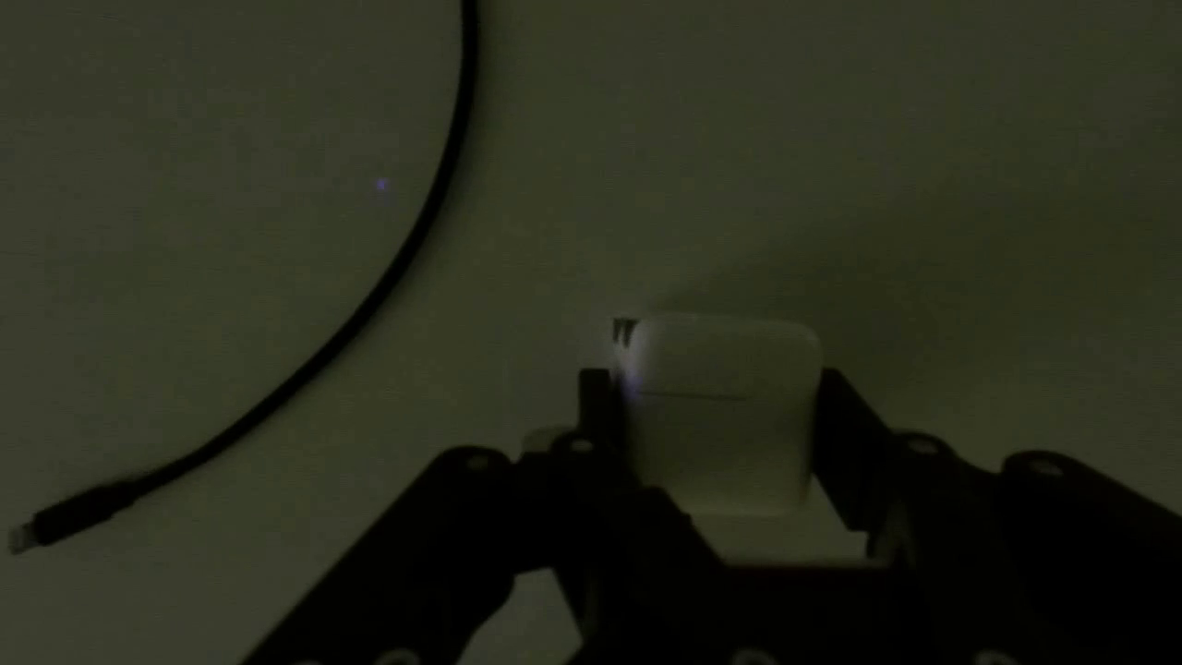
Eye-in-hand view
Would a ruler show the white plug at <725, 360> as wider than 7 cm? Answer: No
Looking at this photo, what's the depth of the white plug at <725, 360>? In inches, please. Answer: About 5.6 in.
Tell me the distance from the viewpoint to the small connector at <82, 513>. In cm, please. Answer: I'd estimate 16.4 cm.
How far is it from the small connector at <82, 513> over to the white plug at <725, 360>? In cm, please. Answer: Roughly 15.7 cm in a straight line.
